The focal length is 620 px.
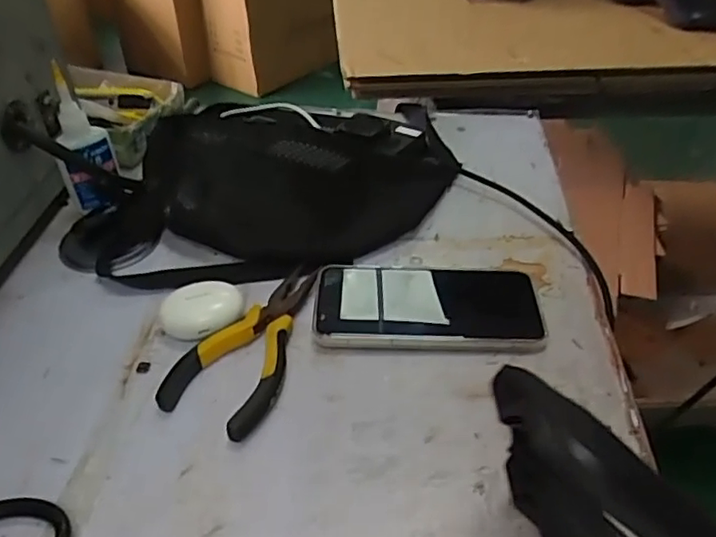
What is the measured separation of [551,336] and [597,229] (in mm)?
1198

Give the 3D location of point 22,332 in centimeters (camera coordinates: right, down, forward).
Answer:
(-24.3, 4.7, 44.8)

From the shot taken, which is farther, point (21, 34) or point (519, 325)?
point (21, 34)

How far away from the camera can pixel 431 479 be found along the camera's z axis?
0.357 metres

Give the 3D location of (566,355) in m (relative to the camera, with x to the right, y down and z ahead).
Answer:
(0.143, 0.060, 0.425)

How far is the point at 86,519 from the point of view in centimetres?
34.1

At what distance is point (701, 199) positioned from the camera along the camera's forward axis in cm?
166.6

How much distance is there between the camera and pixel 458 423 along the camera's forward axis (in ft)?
1.263

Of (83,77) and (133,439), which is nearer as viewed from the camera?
(133,439)

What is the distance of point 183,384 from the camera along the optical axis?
0.408 meters

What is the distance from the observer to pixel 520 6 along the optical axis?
0.934 meters

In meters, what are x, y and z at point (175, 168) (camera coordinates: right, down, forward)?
(-0.151, -0.083, 0.509)

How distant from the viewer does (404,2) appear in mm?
982

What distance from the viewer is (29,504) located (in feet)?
1.120

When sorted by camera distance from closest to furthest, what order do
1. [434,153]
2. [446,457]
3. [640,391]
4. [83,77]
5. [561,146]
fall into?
1. [446,457]
2. [434,153]
3. [83,77]
4. [640,391]
5. [561,146]

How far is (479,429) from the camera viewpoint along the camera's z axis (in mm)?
381

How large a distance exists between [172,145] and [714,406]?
3.801ft

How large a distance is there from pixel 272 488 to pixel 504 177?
0.386 meters

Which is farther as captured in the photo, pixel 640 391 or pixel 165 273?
pixel 640 391

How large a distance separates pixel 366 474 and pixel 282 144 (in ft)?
0.895

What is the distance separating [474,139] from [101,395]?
0.448 meters

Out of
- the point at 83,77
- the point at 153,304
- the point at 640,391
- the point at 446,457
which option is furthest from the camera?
the point at 640,391

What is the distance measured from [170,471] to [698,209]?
166.1 cm
